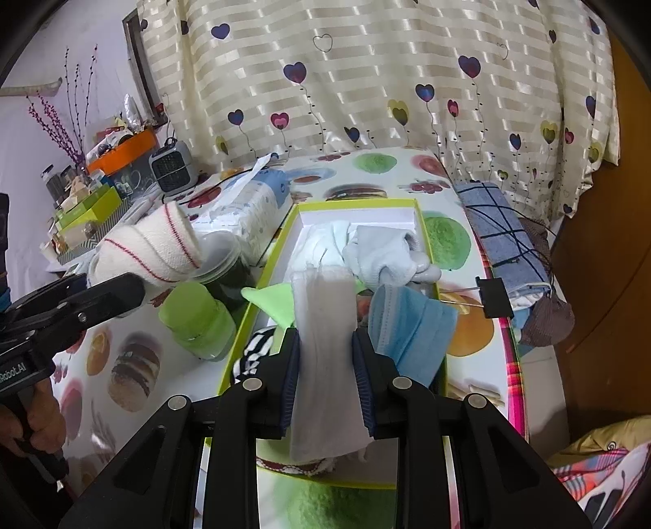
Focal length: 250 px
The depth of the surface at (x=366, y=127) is 57.3 cm.
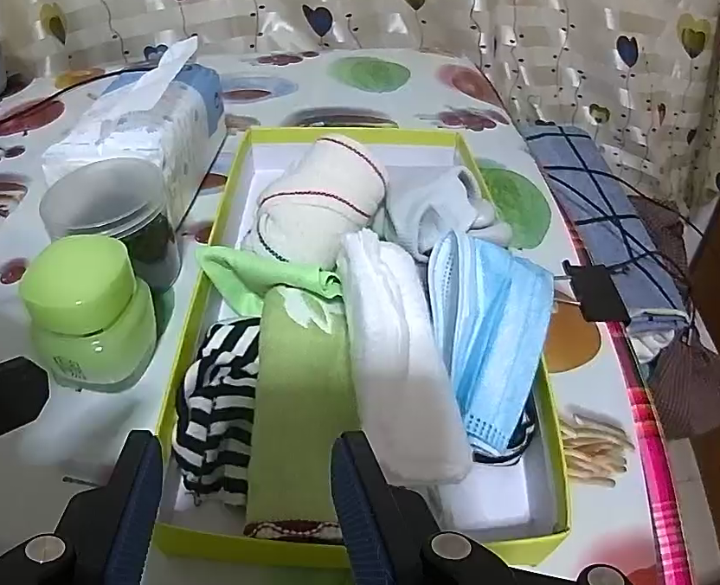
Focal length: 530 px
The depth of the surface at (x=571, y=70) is 74.1 cm.
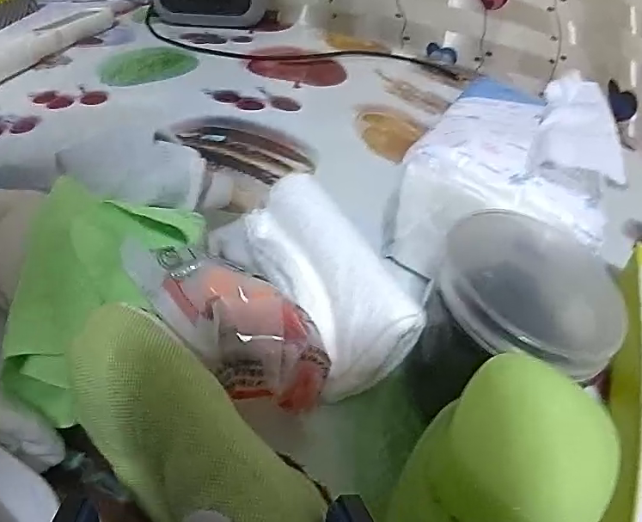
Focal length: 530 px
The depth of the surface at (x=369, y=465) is 16.9 cm.
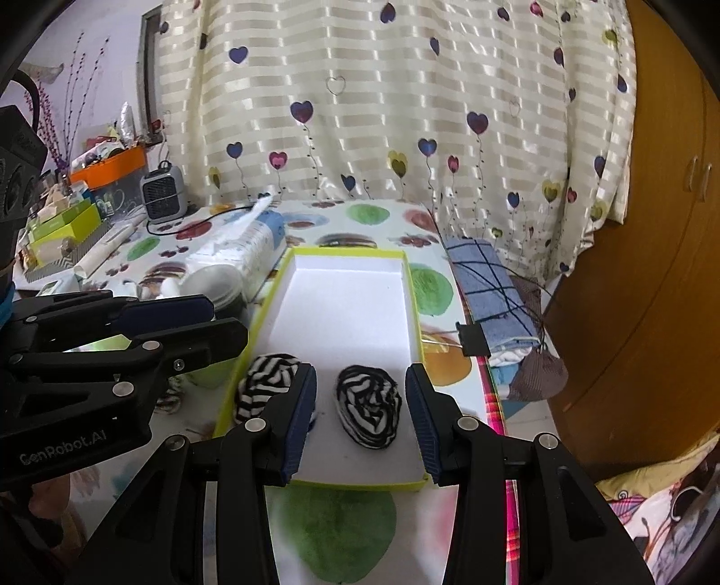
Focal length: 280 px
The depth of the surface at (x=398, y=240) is 44.3 cm.
